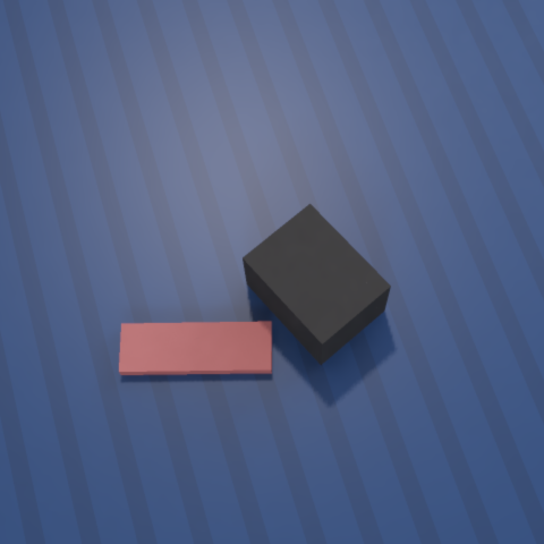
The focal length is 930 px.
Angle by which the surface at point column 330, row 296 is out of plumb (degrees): 90
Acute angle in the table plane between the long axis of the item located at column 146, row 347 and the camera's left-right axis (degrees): 0
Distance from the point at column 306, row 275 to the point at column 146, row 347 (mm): 113
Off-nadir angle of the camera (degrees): 21
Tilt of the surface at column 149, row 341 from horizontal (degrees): 0
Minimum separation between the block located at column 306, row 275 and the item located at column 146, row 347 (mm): 6
